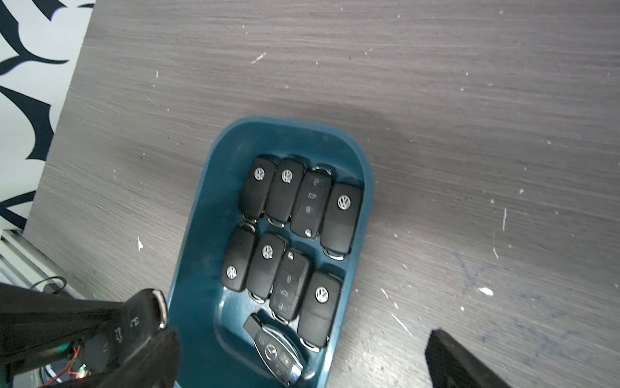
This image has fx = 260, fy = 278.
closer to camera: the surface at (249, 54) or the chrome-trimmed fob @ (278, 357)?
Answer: the chrome-trimmed fob @ (278, 357)
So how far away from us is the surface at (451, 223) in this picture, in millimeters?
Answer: 224 mm
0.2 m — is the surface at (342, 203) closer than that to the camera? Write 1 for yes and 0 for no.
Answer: 0
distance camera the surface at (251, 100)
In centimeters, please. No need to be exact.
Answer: 33 cm
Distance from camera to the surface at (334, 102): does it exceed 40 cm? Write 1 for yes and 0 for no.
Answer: 0
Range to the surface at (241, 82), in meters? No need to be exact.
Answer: 0.34 m
